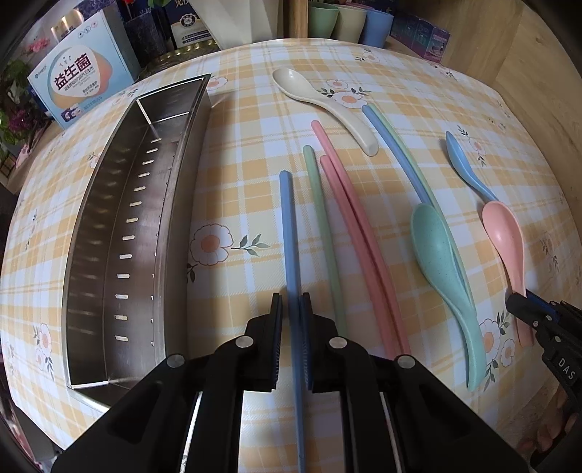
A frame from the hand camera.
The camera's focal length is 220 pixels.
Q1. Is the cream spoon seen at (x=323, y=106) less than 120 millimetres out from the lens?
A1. nope

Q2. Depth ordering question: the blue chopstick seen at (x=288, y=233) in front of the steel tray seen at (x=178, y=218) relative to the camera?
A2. nope

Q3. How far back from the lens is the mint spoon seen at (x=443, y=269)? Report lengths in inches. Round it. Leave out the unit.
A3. 5

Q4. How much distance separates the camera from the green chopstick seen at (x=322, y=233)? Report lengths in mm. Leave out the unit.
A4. 147

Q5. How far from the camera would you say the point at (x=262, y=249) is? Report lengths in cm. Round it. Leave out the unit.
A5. 14

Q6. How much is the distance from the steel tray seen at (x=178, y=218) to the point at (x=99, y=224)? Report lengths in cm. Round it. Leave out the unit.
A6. 9

